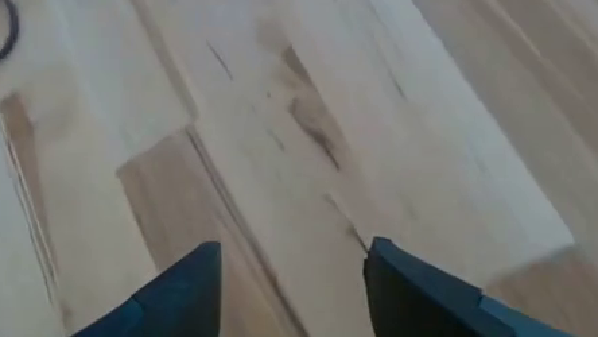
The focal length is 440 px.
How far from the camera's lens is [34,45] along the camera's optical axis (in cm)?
19.7

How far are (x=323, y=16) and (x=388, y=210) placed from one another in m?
0.076

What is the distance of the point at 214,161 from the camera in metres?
0.168

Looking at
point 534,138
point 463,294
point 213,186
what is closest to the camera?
point 463,294

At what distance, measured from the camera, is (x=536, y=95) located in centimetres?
14.7

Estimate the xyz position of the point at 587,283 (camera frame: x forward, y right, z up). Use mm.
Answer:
(136, 84, -34)

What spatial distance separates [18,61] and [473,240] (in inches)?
8.24

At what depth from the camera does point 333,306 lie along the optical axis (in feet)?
0.491

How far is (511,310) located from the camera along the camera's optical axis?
0.238 ft

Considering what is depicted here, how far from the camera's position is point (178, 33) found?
18.0 cm

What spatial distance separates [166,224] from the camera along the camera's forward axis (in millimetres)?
168

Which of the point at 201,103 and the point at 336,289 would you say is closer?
the point at 336,289

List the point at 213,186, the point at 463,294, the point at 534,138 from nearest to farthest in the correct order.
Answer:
the point at 463,294 → the point at 534,138 → the point at 213,186

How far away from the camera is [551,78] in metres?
0.147

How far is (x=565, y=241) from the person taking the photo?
5.46 inches

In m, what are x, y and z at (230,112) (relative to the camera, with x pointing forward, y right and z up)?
(0.169, -0.027, 0.022)

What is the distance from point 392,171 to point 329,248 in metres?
0.034

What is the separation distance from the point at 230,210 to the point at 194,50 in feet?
0.222

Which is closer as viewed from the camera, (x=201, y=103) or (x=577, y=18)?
(x=577, y=18)

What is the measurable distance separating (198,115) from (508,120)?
109 mm

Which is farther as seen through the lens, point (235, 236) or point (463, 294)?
point (235, 236)

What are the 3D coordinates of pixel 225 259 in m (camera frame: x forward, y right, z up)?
(0.160, -0.027, -0.034)
